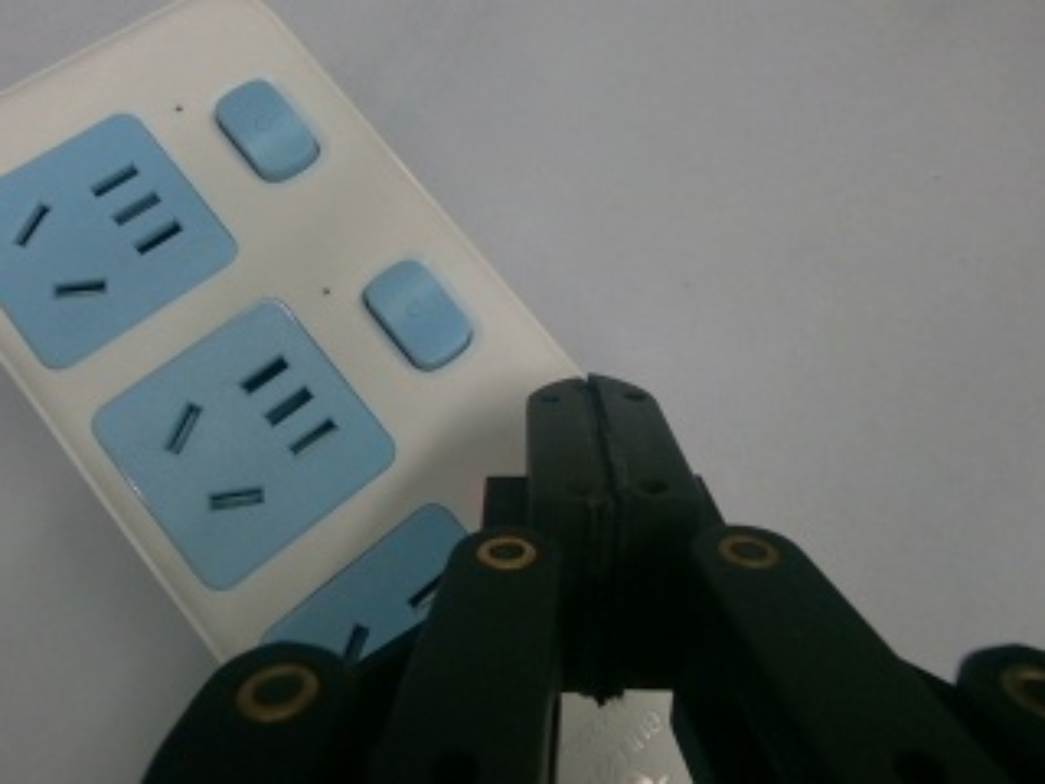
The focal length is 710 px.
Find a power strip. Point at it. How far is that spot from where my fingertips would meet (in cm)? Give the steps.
Where the fingertips would meet: pixel (579, 439), depth ≈ 11.4 cm
Power strip: pixel (155, 377), depth ≈ 11.0 cm
Ahead = object depth − fingertip depth = 11.0 − 11.4 = -0.4 cm
Right of the fingertips ≈ -6.6 cm
Down from the fingertips ≈ -1.0 cm
Distance = √(ahead² + right² + down²) = √((-0.4)² + (-6.6)² + (-1.0)²) = 6.7 cm
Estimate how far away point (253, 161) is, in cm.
12.0
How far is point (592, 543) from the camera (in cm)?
7.9
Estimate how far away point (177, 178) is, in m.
0.118
